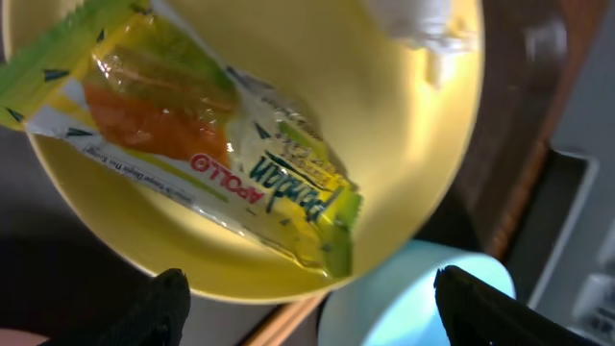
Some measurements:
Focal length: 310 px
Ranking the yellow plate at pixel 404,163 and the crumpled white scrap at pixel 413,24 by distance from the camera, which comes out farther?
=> The yellow plate sits farther back.
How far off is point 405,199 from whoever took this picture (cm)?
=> I'd say 16.7 centimeters.
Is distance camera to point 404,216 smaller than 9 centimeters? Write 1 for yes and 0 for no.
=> 0
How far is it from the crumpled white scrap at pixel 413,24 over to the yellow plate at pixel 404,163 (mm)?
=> It's about 68 millimeters.
